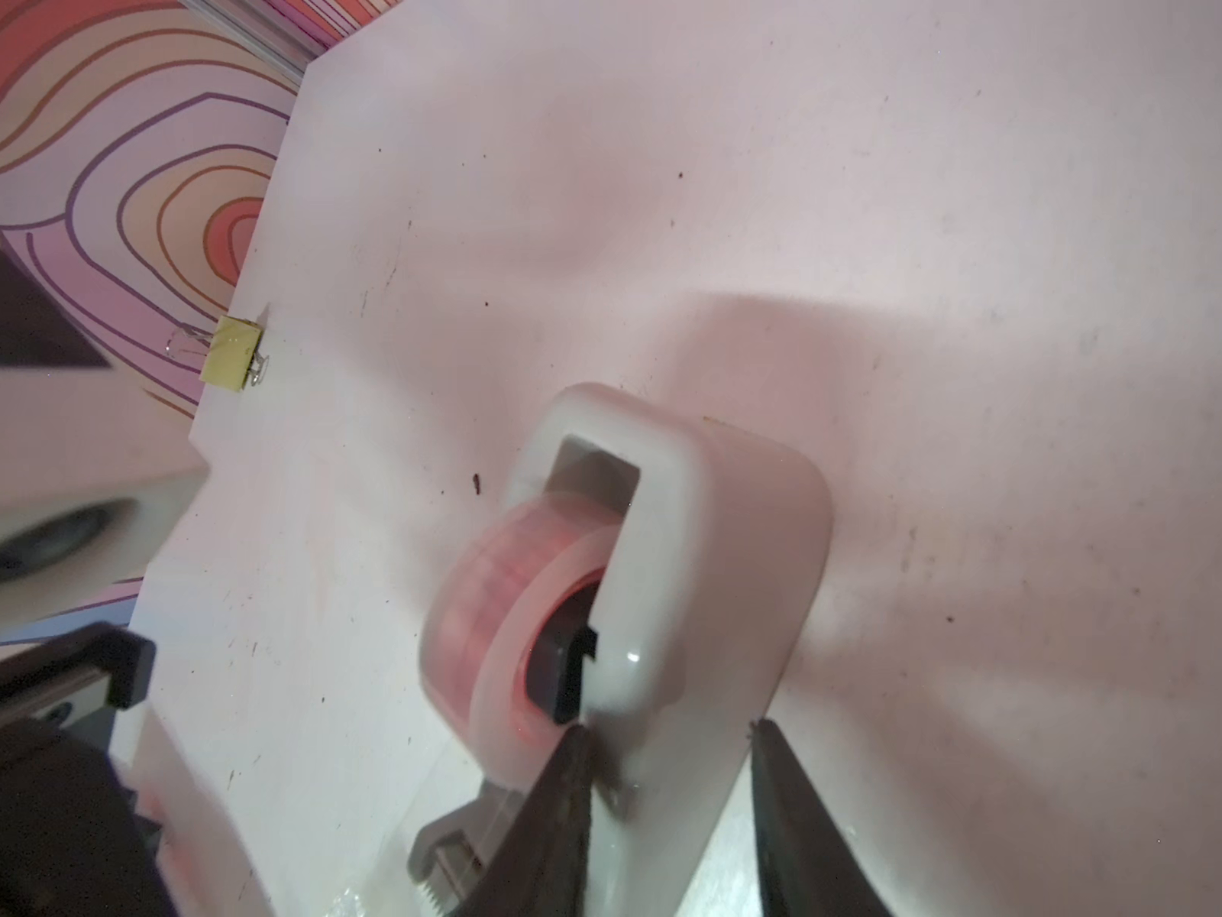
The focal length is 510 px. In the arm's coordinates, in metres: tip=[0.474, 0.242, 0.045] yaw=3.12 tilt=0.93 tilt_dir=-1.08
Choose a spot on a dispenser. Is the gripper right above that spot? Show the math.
Dispenser: at (715, 556)
Spot straight below the gripper: (684, 751)
Error right in the image ≈ 0.012 m
Error up in the image ≈ 0.031 m
Image right, in the arm's axes = (cos(yaw), sin(yaw)) = (cos(3.12), sin(3.12)) = (-1.000, 0.022)
Image up, in the arm's axes = (-sin(yaw), cos(yaw)) = (-0.022, -1.000)
Move = error right × image right + error up × image up = 0.012 × (-1.000, 0.022) + 0.031 × (-0.022, -1.000) = (-0.013, -0.031) m
New position = tip + move = (0.474, 0.242) + (-0.013, -0.031) = (0.461, 0.211) m
Length of the move = √((-0.013)² + (-0.031)²) = 0.034 m
Lined up (within 0.02 m)? 0.034 ≥ 0.02, so no
